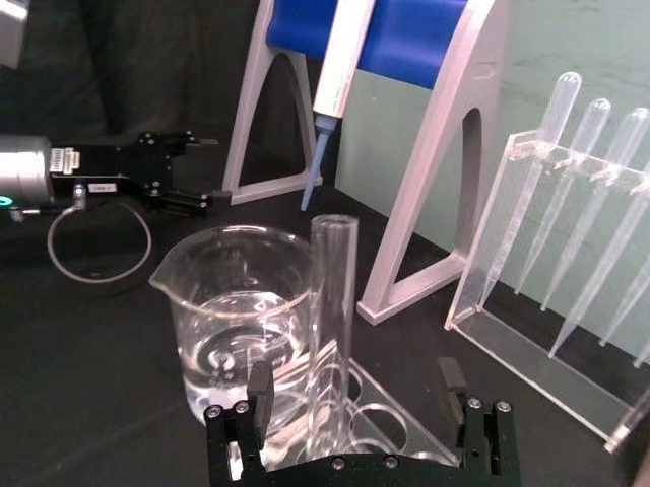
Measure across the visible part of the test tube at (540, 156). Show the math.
Actual size ≈ 20.8 cm
Opposite edges: (483, 306), (573, 72)
Apparent size = √((573 − 483)² + (306 − 72)²) = 251 px
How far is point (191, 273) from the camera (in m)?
0.26
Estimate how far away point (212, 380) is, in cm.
23.7
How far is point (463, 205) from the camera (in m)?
0.42
